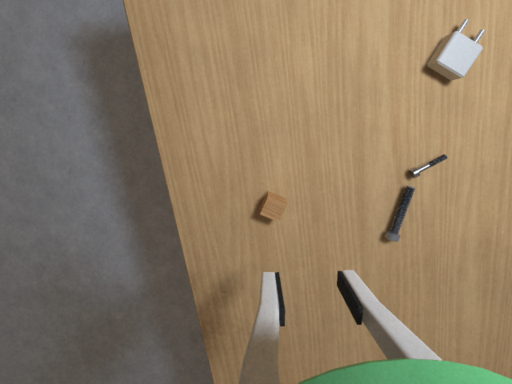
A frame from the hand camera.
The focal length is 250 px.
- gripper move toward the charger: Right: 159 mm, up: 153 mm, forward: 133 mm.
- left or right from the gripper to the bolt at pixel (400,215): Right.
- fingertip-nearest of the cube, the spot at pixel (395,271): The cube.
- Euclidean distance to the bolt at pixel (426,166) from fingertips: 215 mm.
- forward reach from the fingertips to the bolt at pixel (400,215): 142 mm.
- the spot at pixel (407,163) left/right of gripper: Right.
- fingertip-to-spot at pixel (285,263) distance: 176 mm.
